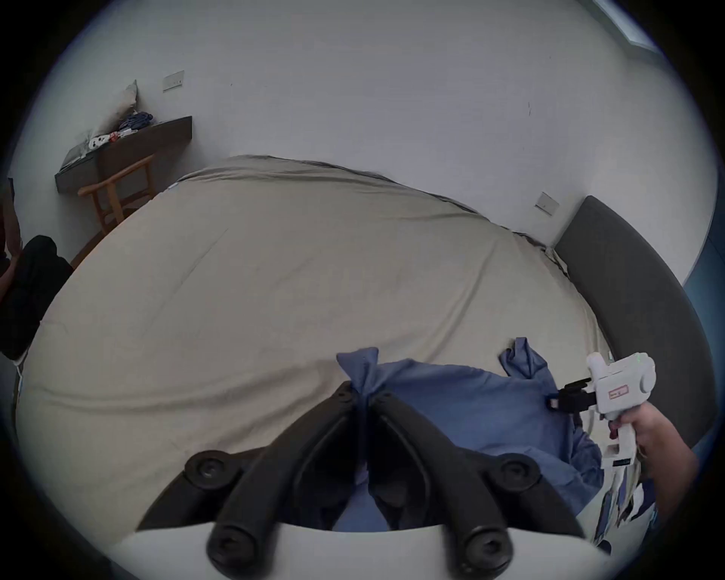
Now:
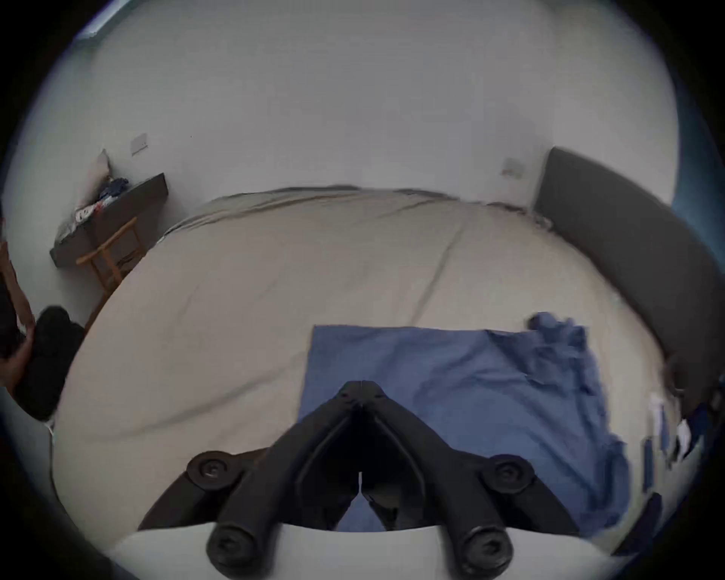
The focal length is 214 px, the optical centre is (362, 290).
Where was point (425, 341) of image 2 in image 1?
[453, 367]
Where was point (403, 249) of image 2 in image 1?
[436, 260]
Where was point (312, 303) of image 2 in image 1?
[339, 298]
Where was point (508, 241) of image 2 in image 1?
[529, 276]
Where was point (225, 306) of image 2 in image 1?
[235, 279]
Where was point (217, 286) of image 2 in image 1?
[229, 251]
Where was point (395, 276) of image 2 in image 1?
[427, 288]
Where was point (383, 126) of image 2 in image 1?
[435, 127]
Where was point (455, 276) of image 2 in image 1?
[483, 302]
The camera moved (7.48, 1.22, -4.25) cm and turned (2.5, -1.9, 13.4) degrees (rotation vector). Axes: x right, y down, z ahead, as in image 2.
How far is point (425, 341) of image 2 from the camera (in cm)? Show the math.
Match in image 1: (453, 367)
Lens distortion: too large to triangulate
Depth by eye ≈ 33.9 cm
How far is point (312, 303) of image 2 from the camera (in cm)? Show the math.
Match in image 1: (339, 298)
Lens distortion: small
With the camera's turn undone = (339, 298) rotated by (-2.5, 1.9, -13.4) degrees = (350, 312)
Disparity in x = 350 - 312 = 38 px
Pixels from centre = 350 - 362 = -12 px
Depth = (focal length * move right - pixels from centre * move ahead) / disparity = (214 * 7.48 - (-12) * (-4.25)) / 38 = (1600.72 - 51) / 38 = 1549.72 / 38 = 40.8 cm
